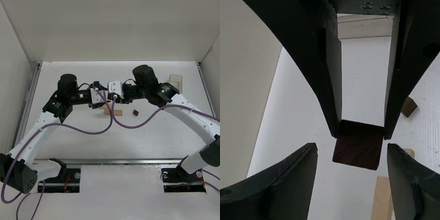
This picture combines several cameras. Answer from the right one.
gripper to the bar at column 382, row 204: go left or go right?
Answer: Right.
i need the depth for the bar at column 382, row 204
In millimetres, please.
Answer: About 324 millimetres.
